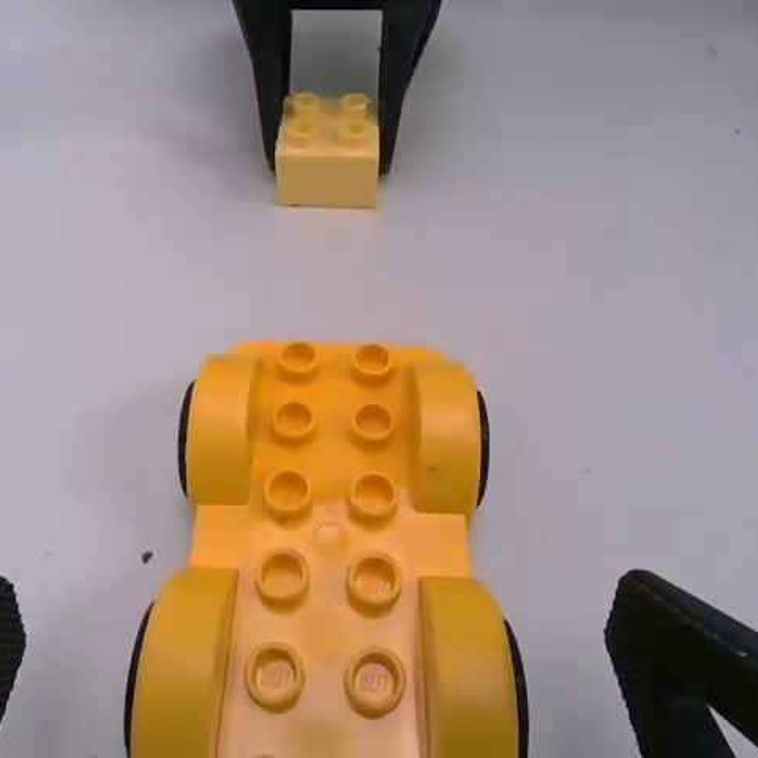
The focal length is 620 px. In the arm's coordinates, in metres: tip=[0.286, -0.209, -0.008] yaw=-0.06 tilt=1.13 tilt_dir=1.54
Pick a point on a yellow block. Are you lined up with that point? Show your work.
Yellow block: at (329, 142)
Where the gripper would land if it went straight down: (321, 630)
Gap right in the picture ≈ 0.004 m
Gap up in the picture ≈ 0.148 m
Picture right, in the arm's axes = (cos(yaw), sin(yaw)) = (cos(-0.06), sin(-0.06)) = (0.998, -0.060)
Picture up, in the arm's axes = (-sin(yaw), cos(yaw)) = (0.060, 0.998)
Move = gap right · picture right + gap up · picture up = 0.004 · (0.998, -0.060) + 0.148 · (0.060, 0.998) = (0.013, 0.147) m
Target = tip + move = (0.286, -0.209) + (0.013, 0.147) = (0.299, -0.062) m
Length of the move = √(0.013² + 0.147²) = 0.148 m
Lined up (within 0.02 m)? 0.148 ≥ 0.02, so no
